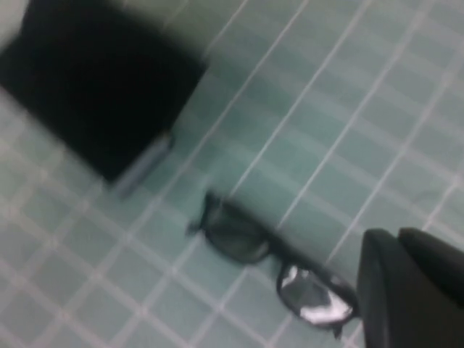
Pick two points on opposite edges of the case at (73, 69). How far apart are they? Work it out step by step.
True span ≈ 16.2 cm
Edges: (17, 35), (171, 130)
Apparent span = √((171 - 17)² + (130 - 35)²) = 181 px
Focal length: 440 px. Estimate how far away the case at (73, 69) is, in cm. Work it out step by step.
Distance from the camera = focal length × true span / apparent span = 440 × 16.2 / 181 = 39.4 cm
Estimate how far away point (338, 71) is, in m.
0.413
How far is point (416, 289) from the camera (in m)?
0.071
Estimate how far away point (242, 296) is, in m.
0.358
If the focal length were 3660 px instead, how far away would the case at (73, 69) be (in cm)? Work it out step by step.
Distance from the camera = focal length × true span / apparent span = 3660 × 16.2 / 181 = 327.6 cm
